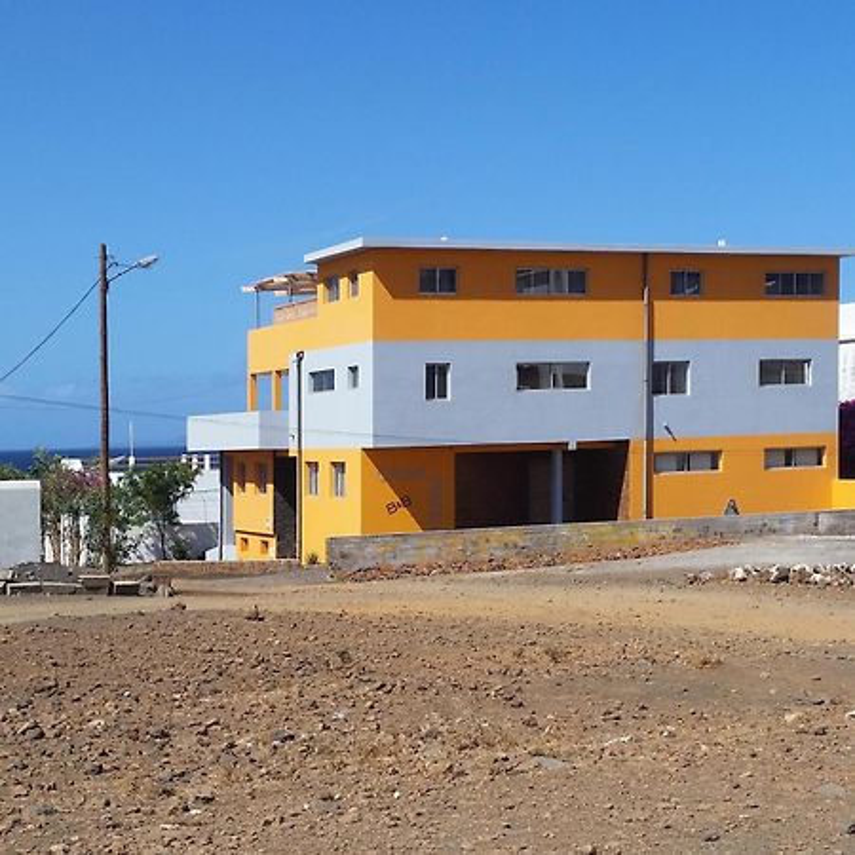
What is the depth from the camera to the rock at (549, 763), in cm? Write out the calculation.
Edges: (532, 760), (566, 766)
True span across the line of sight: about 23.6 cm
Span in the image = sqrt((566 - 532)^2 + (766 - 760)^2) = 35 px
Focal length: about 1620 px
Distance = focal length * true span / span in the image = 1620 * 23.6 / 35 = 1092.3 cm
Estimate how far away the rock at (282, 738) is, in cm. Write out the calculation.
Edges: (271, 738), (295, 735)
True span across the line of sight: about 18.8 cm
Span in the image = sqrt((295 - 271)^2 + (738 - 735)^2) = 24 px
Distance = focal length * true span / span in the image = 1620 * 18.8 / 24 = 1269.0 cm
